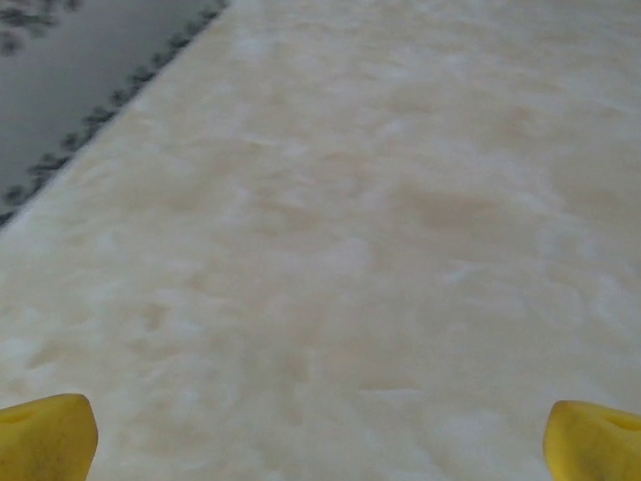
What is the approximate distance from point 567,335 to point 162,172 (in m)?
0.221

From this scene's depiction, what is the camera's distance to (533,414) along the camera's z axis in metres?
0.164

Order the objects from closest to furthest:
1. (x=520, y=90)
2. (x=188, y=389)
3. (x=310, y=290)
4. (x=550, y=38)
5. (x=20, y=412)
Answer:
1. (x=20, y=412)
2. (x=188, y=389)
3. (x=310, y=290)
4. (x=520, y=90)
5. (x=550, y=38)

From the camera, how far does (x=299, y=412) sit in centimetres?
17.0

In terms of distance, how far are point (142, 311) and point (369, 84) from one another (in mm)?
201

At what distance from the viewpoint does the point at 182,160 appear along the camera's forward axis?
0.268 m

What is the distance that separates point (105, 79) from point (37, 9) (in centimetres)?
6.8

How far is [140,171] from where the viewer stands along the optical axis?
264 millimetres

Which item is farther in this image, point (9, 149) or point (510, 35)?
point (510, 35)

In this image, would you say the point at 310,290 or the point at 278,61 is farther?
the point at 278,61

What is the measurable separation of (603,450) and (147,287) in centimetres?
18.8

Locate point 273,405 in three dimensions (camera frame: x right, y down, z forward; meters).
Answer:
(-0.018, 0.063, 0.173)

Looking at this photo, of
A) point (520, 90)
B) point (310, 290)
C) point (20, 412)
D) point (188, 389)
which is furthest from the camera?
point (520, 90)

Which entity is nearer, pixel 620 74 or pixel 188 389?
pixel 188 389

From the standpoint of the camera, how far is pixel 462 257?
0.691 feet

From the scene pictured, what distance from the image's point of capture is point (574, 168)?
241mm

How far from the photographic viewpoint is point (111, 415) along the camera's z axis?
0.174 m

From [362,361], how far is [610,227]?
0.136 m

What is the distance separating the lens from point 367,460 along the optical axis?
0.158m

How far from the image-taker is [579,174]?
23.8 cm

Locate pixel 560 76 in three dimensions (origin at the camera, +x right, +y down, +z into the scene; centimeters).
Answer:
(15.3, -10.4, 29.3)

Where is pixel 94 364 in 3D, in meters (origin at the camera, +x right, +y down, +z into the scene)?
(-0.096, 0.052, 0.188)
